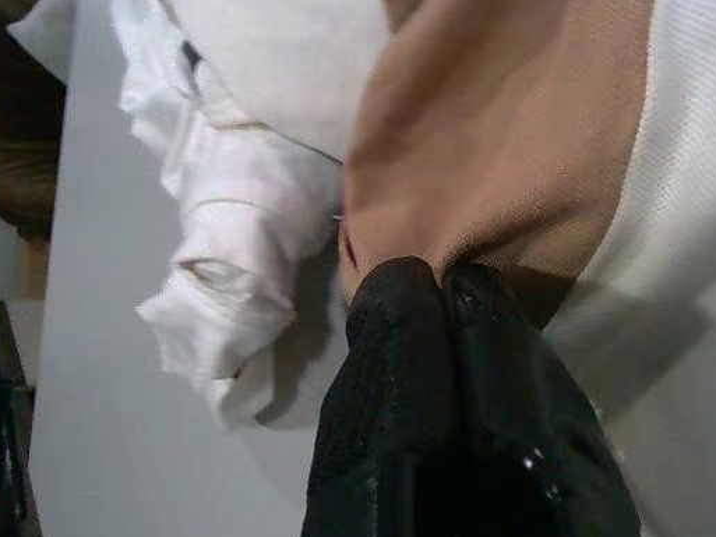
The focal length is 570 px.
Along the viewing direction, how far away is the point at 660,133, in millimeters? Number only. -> 76
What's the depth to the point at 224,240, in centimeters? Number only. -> 16
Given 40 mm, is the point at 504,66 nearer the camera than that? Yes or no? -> No.
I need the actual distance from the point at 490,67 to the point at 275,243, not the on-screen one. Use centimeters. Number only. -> 8
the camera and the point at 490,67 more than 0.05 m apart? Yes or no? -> Yes.
